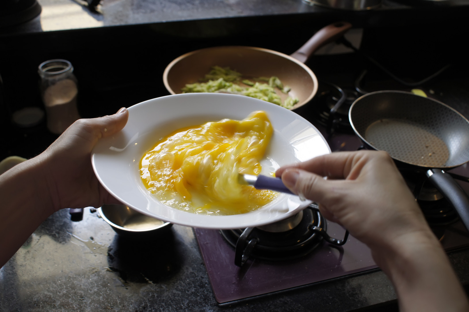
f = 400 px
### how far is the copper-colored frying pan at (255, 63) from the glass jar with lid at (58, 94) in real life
Somewhere around 31.6 cm.

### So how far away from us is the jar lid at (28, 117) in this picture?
The camera is 62.4 cm from the jar lid at (28, 117).

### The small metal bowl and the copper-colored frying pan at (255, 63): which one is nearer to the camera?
I'd say the small metal bowl.

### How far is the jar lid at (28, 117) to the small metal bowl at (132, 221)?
Best guess: 26.9 cm.

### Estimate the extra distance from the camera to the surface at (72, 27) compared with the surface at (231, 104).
11.8 cm more distance.

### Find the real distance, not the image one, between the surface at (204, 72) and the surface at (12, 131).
Around 30.8 cm.

